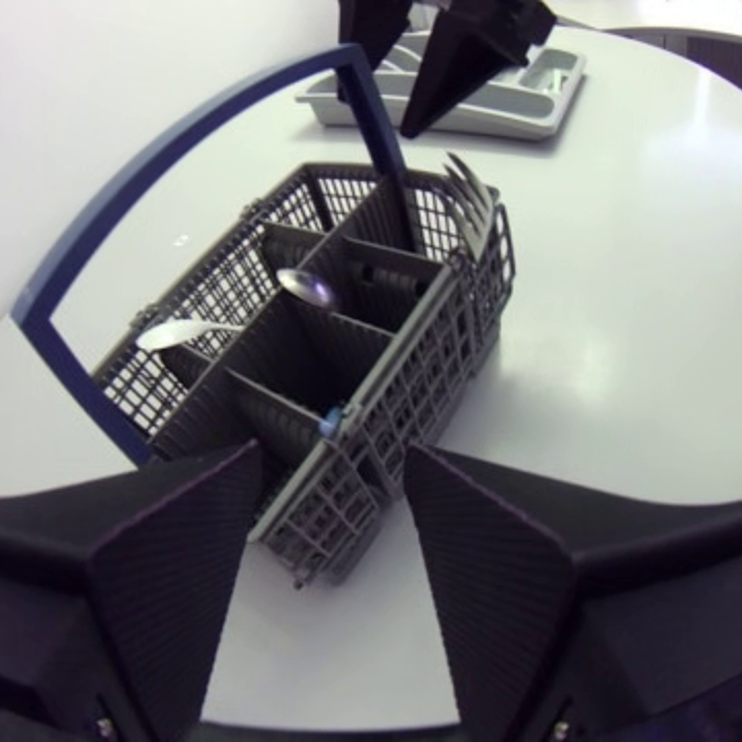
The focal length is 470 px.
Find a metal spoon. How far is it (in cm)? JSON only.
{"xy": [304, 285], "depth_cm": 23.9}
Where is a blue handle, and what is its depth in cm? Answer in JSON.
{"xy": [135, 178], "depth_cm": 14.8}
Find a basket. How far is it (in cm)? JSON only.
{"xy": [336, 384], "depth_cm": 29.1}
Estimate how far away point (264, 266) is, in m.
0.320
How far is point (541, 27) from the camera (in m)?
0.176
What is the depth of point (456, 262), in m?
0.224
